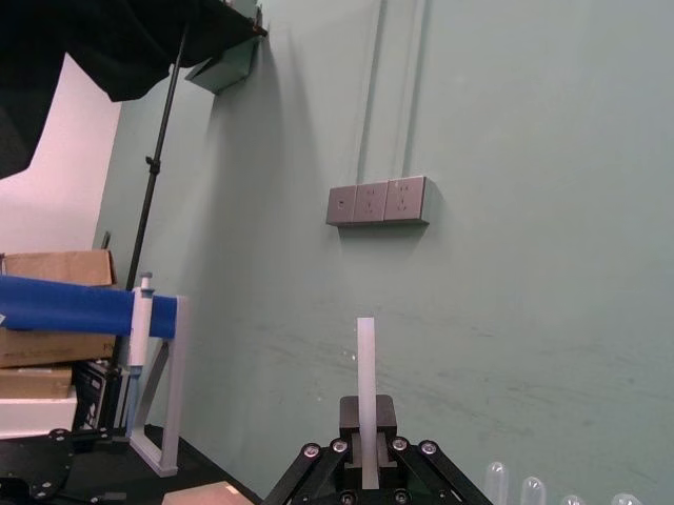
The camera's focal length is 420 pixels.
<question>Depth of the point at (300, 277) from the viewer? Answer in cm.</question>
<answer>106.4 cm</answer>
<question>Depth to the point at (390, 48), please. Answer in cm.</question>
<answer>97.8 cm</answer>
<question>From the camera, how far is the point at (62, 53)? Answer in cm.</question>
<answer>117.8 cm</answer>
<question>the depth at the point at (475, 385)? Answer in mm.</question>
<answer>698 mm</answer>
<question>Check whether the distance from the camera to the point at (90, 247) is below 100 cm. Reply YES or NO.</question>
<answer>NO</answer>
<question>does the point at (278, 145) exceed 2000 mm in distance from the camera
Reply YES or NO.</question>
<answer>NO</answer>
